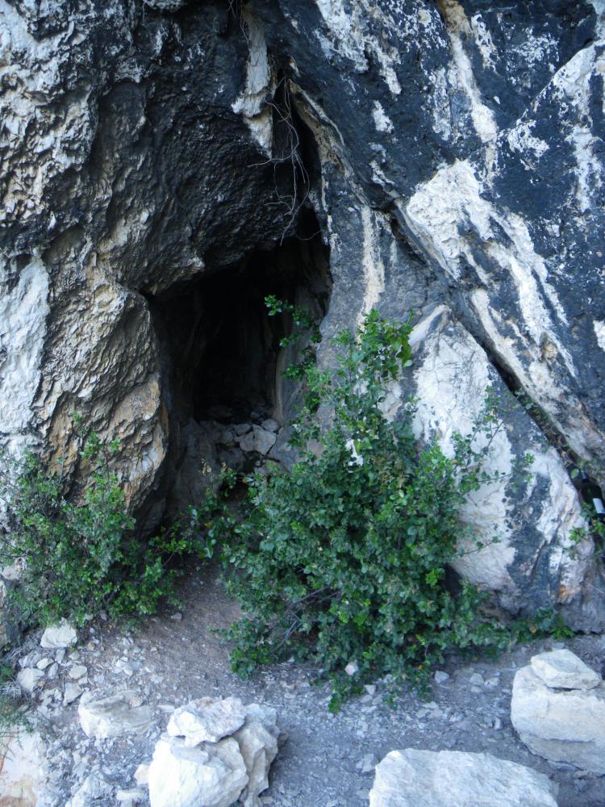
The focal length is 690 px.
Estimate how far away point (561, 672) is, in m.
2.666
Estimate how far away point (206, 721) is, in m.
2.496
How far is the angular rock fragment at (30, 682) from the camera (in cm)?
327.1
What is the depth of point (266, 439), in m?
5.617
